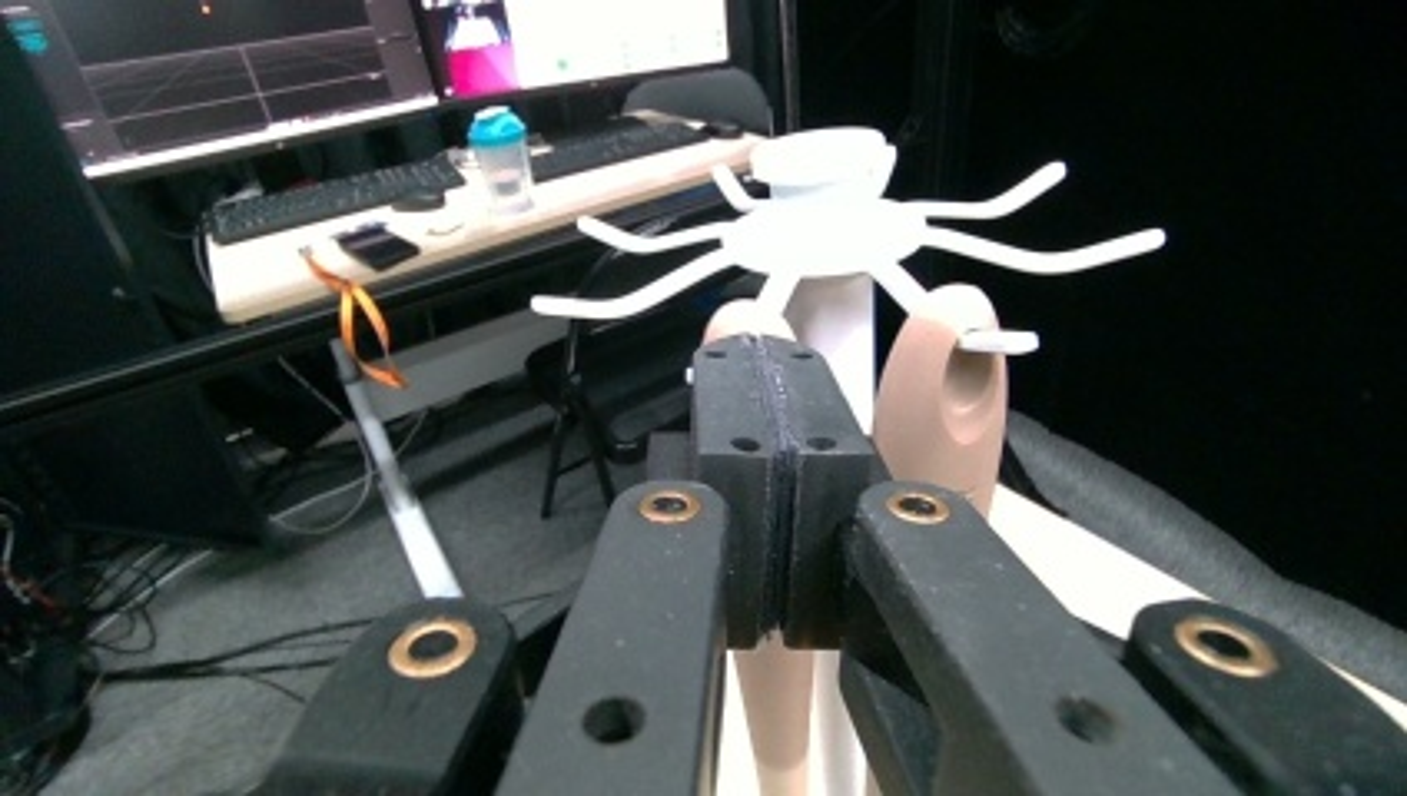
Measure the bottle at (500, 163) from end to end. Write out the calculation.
Real span ≈ 15.9 cm
Endpoints: (495, 107), (505, 209)
Span in pixels = √((505 - 495)² + (209 - 107)²) = 102 px
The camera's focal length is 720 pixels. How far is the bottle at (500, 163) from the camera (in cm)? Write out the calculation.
Depth = focal length × real span / span in pixels = 720 × 15.9 / 102 = 112.2 cm
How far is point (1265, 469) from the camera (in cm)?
122.1
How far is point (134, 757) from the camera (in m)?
1.255
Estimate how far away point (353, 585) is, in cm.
156.6
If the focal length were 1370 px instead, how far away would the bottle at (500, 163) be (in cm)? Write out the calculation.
Depth = focal length × real span / span in pixels = 1370 × 15.9 / 102 = 213.6 cm
